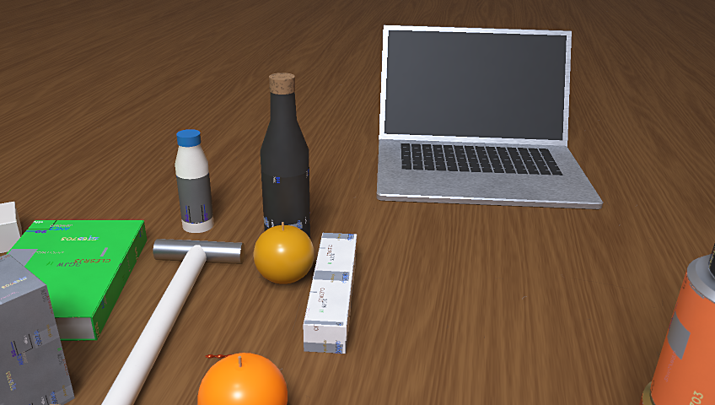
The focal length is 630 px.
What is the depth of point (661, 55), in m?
1.811
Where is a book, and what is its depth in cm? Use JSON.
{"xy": [81, 268], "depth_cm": 72.9}
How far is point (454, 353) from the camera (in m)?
0.659
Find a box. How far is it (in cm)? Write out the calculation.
Location: (330, 294)
Opposite edges: (310, 290), (351, 295)
Size in the image = sqrt((351 - 310)**2 + (295 - 290)**2) = 41 px
Physical size ~ 4.5 cm
Distance from the camera = focal length * physical size / size in the image = 630 * 4.5 / 41 = 69.1 cm
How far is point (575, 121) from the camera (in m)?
1.302
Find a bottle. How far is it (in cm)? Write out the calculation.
Location: (285, 160)
Opposite edges: (261, 157), (308, 154)
Size in the image = sqrt((308 - 261)**2 + (157 - 154)**2) = 47 px
Physical size ~ 5.7 cm
Distance from the camera = focal length * physical size / size in the image = 630 * 5.7 / 47 = 76.4 cm
